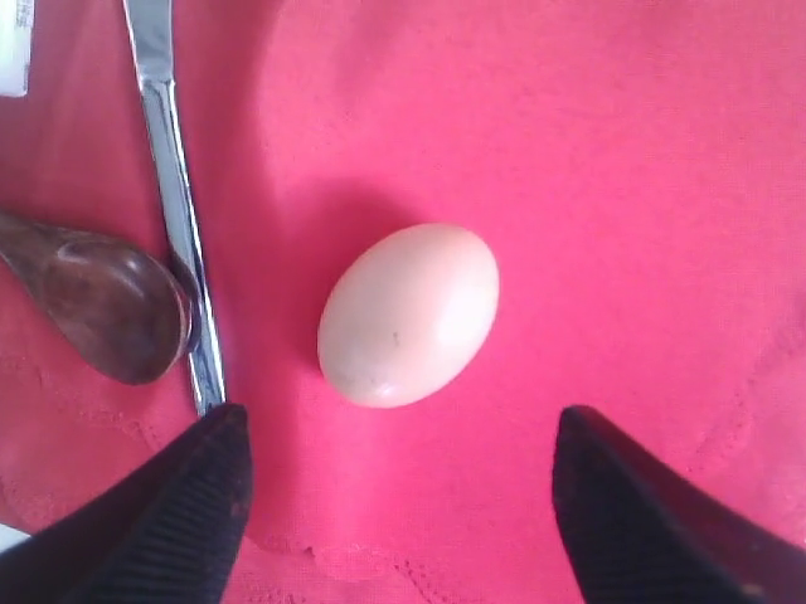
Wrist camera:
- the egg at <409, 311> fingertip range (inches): 1.7
